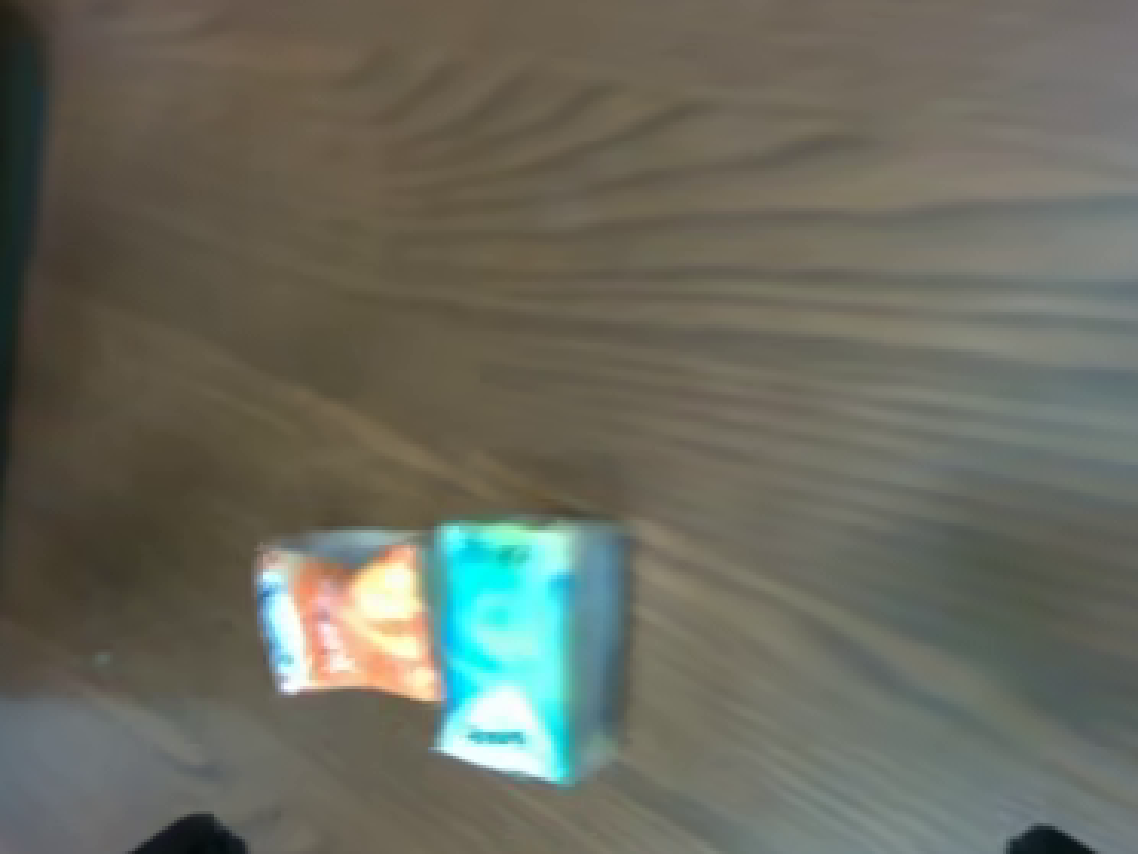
[request] i wonder if the green packet @ (527, 595) is wider than 2.8 centimeters
[reply] Yes.
